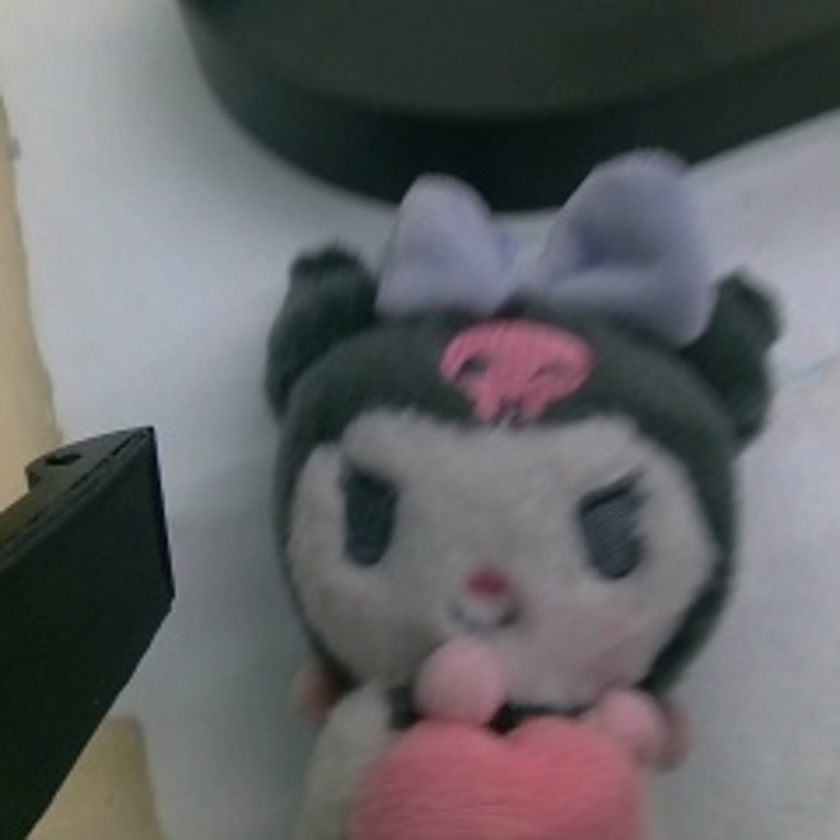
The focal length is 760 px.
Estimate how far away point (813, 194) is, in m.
0.174
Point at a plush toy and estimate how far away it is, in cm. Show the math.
Position in the image: (519, 393)
Edge pixels: (278, 497), (733, 497)
Size in pixels = 733 − 278 = 455 px
Real size ≈ 6.0 cm
Distance = focal length × real size / size in pixels = 760 × 6.0 / 455 = 10.0 cm
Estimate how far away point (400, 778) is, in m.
0.078
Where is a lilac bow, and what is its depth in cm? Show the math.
Position in the image: (617, 267)
Edge pixels: (396, 223), (703, 253)
Size in pixels = √((703 − 396)² + (253 − 223)²) = 308 px
Real size ≈ 4.4 cm
Distance = focal length × real size / size in pixels = 760 × 4.4 / 308 = 10.9 cm
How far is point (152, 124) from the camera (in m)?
0.184
